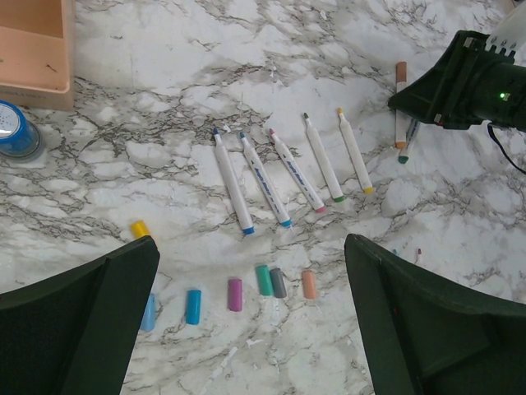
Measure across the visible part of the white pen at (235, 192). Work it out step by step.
True size ≈ 10.7 cm
Edges: (213, 133), (250, 233)
Size in pixels = √((250 − 213)² + (233 − 133)²) = 107 px
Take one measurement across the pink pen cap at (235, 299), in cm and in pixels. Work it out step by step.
True size ≈ 3.2 cm
Edges: (235, 278), (235, 311)
Size in pixels = 311 − 278 = 33 px
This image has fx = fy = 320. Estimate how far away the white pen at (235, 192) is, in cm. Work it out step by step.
Depth = focal length × true size / size in pixels = 320 × 10.7 / 107 = 32.0 cm
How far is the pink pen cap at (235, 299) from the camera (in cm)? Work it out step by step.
Depth = focal length × true size / size in pixels = 320 × 3.2 / 33 = 31.0 cm
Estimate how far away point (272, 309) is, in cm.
34.6
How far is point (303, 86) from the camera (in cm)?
38.1
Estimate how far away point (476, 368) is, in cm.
6.2
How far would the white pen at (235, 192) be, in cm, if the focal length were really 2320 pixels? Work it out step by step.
Depth = focal length × true size / size in pixels = 2320 × 10.7 / 107 = 232.0 cm
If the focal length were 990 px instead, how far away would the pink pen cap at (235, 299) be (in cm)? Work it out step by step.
Depth = focal length × true size / size in pixels = 990 × 3.2 / 33 = 96.0 cm
